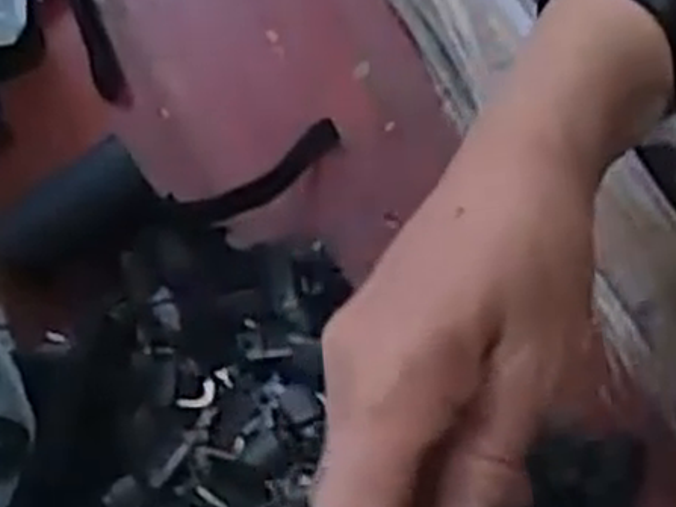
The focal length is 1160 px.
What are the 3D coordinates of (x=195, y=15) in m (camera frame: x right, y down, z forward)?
(-0.060, -0.101, 0.512)

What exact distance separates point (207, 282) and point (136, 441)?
0.212 feet

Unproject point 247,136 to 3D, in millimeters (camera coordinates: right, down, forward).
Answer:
(-36, -48, 488)

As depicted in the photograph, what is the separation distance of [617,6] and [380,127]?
16.5 cm

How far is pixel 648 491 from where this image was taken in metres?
0.386

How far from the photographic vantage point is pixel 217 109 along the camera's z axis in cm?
49.3

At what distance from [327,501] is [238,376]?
14.1 cm

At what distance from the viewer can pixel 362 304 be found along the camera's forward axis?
0.981 ft

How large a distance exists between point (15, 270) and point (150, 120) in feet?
0.271

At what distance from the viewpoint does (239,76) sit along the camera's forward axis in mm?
495

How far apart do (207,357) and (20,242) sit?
0.094m

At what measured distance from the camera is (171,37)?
51.0 cm

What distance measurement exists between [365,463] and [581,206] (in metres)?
0.088

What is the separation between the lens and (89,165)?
456 millimetres

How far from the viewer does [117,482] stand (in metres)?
0.400

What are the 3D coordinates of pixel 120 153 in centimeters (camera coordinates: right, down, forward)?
(-8.2, -3.8, 45.5)

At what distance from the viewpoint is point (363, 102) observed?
47.6 centimetres

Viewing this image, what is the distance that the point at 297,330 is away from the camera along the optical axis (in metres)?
0.422
